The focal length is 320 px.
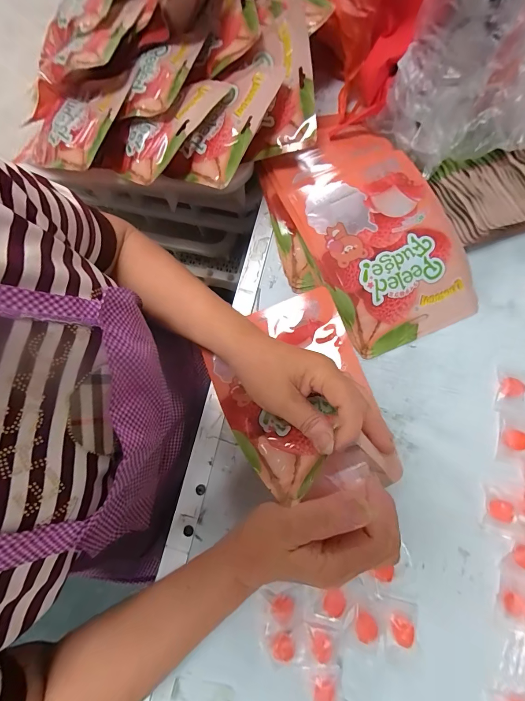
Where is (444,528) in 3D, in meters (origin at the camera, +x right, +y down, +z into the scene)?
(0.182, 0.178, 0.323)

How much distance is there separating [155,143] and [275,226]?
165mm

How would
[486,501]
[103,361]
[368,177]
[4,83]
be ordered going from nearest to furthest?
[103,361]
[486,501]
[368,177]
[4,83]

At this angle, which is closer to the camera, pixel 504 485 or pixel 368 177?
pixel 504 485

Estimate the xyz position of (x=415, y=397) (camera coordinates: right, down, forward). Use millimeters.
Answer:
(168, 52, 355)

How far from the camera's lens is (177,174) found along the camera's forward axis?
394 mm

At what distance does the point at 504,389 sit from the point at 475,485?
10.9cm

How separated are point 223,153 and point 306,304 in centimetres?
19.4

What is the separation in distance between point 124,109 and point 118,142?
37 millimetres

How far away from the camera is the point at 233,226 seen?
0.552 metres

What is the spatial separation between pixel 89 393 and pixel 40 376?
3.3cm

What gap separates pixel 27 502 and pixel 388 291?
36.8 cm

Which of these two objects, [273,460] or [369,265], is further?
[369,265]

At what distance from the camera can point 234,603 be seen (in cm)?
23.7

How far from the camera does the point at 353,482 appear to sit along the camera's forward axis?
0.219 metres

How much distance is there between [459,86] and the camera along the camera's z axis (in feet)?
1.101

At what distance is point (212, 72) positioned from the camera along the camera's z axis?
40.0 cm

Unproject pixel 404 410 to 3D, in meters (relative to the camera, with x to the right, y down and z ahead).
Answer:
(0.156, 0.065, 0.352)

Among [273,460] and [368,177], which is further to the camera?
[368,177]

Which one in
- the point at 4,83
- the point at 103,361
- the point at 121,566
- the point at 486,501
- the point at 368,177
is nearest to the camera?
the point at 103,361

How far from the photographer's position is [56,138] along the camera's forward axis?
1.311ft

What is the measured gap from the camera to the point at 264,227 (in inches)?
16.36

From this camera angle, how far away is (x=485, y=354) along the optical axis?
0.369 m
